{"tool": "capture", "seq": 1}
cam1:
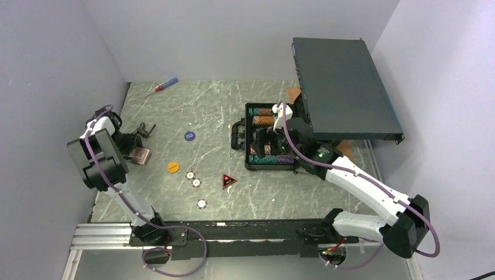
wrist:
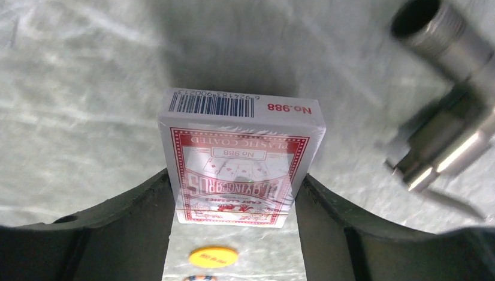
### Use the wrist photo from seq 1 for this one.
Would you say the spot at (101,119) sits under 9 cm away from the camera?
No

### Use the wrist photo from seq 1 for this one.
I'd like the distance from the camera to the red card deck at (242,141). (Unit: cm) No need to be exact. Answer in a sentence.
It's 10 cm away.

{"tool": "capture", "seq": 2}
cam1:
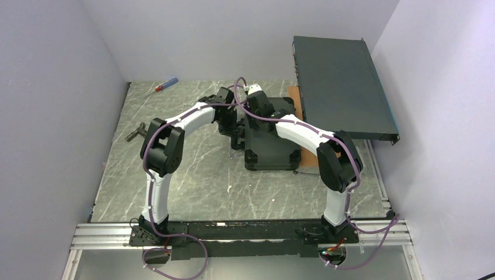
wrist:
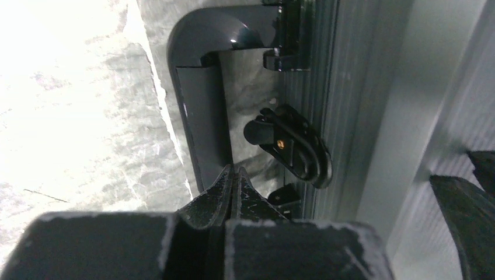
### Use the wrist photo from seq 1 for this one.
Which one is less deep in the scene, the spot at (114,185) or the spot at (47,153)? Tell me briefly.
The spot at (47,153), I think.

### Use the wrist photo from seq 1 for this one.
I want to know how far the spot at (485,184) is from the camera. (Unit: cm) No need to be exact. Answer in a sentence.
I'd say 20 cm.

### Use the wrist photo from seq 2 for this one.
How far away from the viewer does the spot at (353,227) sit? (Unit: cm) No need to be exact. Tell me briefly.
Around 3 cm.

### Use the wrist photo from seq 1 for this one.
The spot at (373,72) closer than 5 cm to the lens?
No

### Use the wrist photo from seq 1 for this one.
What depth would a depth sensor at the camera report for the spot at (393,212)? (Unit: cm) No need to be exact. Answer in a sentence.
The depth is 22 cm.

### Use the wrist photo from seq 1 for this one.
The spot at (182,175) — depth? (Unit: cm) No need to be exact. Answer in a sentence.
It's about 12 cm away.

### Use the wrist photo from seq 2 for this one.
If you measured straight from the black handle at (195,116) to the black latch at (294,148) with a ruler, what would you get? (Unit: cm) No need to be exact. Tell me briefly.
Just about 6 cm.

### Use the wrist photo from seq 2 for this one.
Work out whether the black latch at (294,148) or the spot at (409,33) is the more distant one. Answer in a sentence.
I think the black latch at (294,148).

